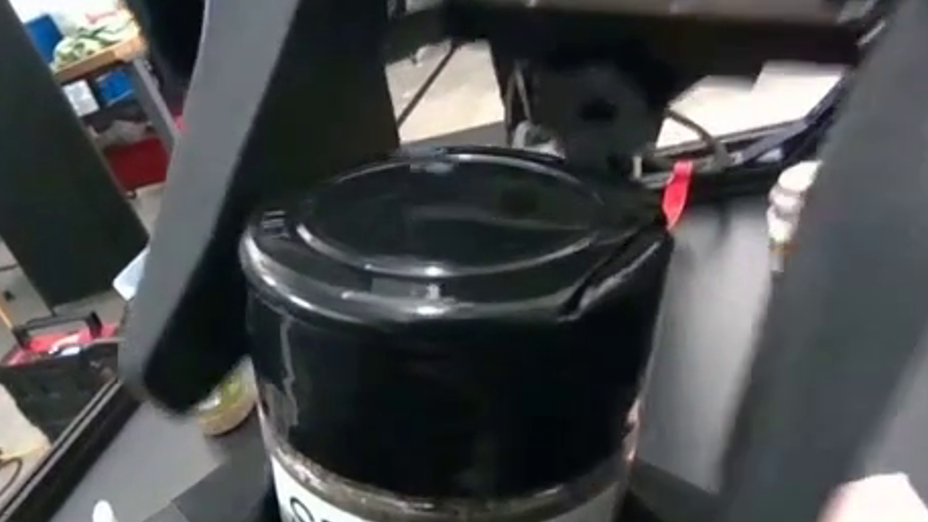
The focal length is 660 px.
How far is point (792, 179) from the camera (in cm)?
35.4
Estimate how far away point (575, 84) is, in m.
0.122
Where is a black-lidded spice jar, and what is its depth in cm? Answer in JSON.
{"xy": [453, 439], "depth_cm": 6.0}
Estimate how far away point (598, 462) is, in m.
0.065
